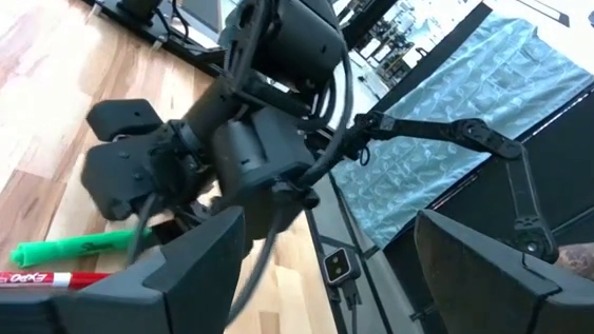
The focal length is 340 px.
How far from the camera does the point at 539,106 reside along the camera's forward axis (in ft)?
6.18

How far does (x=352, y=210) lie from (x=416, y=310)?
87.4 cm

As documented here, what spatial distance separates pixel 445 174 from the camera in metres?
2.29

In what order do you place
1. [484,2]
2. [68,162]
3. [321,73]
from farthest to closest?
[484,2]
[68,162]
[321,73]

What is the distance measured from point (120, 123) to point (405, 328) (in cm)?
235.2

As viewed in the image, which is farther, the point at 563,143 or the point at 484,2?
the point at 484,2

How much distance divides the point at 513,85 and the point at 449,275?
2366 mm

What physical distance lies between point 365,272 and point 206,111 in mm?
2295

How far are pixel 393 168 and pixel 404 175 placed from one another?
0.12 metres

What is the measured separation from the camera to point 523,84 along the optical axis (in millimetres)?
1969

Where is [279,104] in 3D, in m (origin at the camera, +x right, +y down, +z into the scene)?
(-0.012, -0.043, 0.237)

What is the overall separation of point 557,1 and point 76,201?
4.33 m

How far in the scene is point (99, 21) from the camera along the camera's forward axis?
0.58 m

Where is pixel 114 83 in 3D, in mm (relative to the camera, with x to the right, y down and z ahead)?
(-263, -120, 496)

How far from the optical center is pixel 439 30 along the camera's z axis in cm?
407.3

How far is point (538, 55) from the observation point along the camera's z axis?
1.95 metres

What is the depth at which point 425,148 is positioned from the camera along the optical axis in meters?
2.45

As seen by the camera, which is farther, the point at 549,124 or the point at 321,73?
the point at 549,124

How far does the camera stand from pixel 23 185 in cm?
31.8

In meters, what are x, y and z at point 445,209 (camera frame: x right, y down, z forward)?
(1.005, 0.285, 2.275)

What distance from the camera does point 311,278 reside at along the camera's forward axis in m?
0.51

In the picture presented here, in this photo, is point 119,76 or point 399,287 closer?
point 119,76

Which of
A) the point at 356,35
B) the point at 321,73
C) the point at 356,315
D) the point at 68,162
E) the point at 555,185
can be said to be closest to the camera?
the point at 321,73
